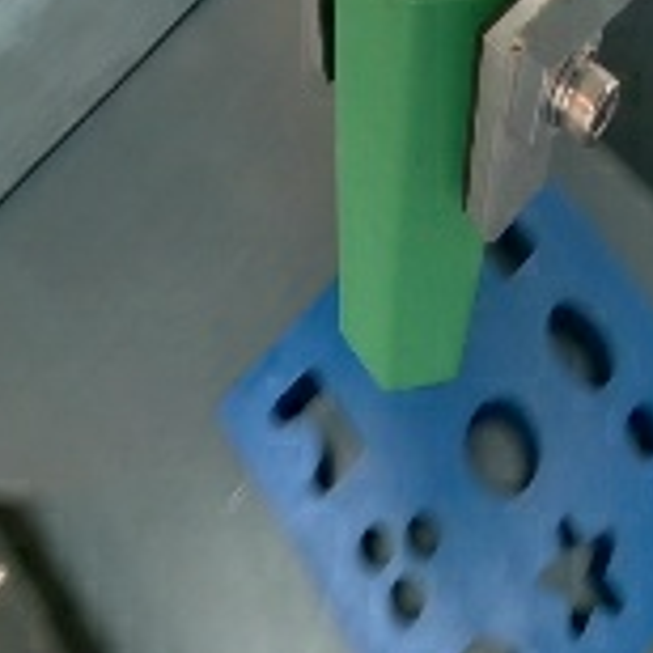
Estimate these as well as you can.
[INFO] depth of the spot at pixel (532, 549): 36.1 cm
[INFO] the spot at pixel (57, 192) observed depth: 50.5 cm
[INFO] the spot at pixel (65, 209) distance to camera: 50.0 cm
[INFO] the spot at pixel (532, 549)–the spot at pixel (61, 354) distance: 32.5 cm
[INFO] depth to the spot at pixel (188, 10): 52.7 cm
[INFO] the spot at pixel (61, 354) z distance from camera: 47.7 cm
